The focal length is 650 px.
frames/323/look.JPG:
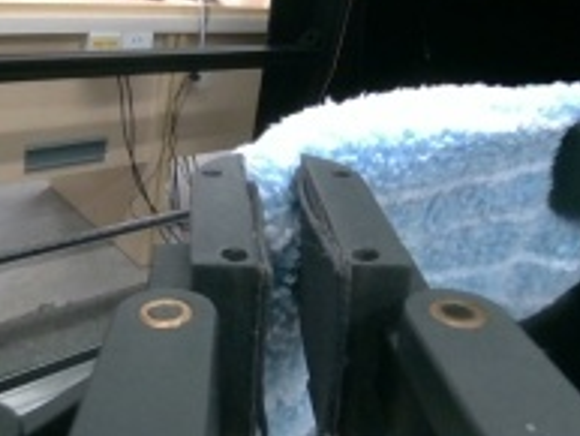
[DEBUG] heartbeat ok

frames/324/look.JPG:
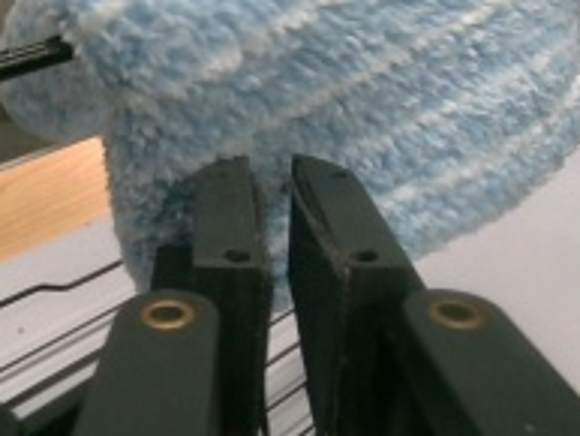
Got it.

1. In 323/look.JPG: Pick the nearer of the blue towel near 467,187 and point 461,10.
the blue towel near 467,187
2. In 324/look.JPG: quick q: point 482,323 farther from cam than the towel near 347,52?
no
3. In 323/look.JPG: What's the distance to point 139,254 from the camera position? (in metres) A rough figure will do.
1.8m
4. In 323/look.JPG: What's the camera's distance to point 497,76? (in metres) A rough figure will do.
1.4m
